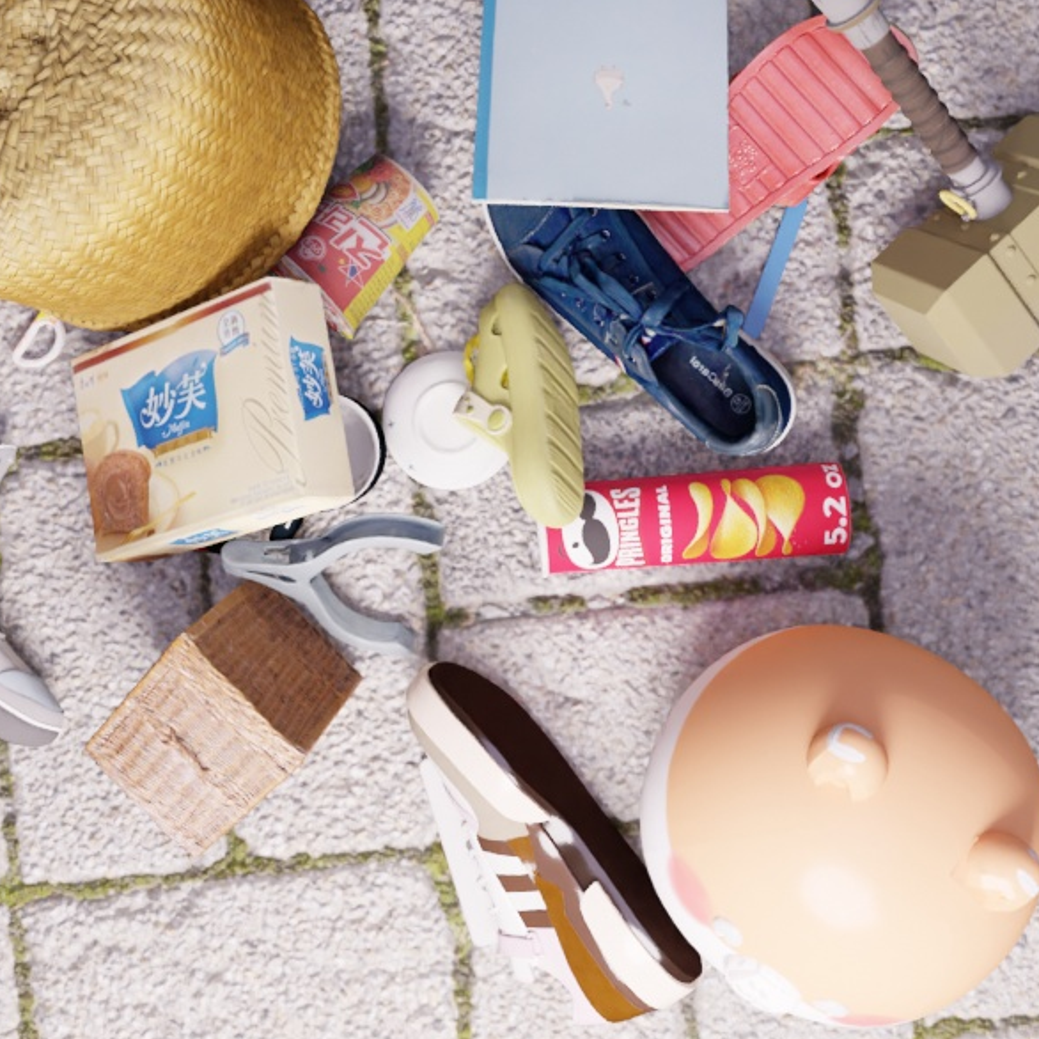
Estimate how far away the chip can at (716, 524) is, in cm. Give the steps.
Edge pixels: (542, 530), (850, 506)
Physical size across the line of sight ≈ 22.5 cm
Size in pixels = √((850 − 542)² + (530 − 506)²) = 309 px
Focal length ≈ 1630 px
Distance = focal length × physical size / size in pixels = 1630 × 22.5 / 309 = 118.7 cm
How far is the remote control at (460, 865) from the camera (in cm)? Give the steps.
Edge pixels: (432, 760), (489, 949)
Physical size across the line of sight ≈ 14.7 cm
Size in pixels = √((489 − 432)² + (949 − 760)²) = 197 px
Distance = focal length × physical size / size in pixels = 1630 × 14.7 / 197 = 121.6 cm
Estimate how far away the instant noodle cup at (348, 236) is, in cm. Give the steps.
Edge pixels: (424, 188), (328, 320)
Physical size across the line of sight ≈ 11.9 cm
Size in pixels = √((424 − 328)² + (320 − 188)²) = 163 px
Distance = focal length × physical size / size in pixels = 1630 × 11.9 / 163 = 119.0 cm
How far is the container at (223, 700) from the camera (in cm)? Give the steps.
Edge pixels: (309, 615), (134, 800)
Physical size across the line of sight ≈ 17.7 cm
Size in pixels = √((309 − 134)² + (800 − 615)²) = 255 px
Distance = focal length × physical size / size in pixels = 1630 × 17.7 / 255 = 113.1 cm
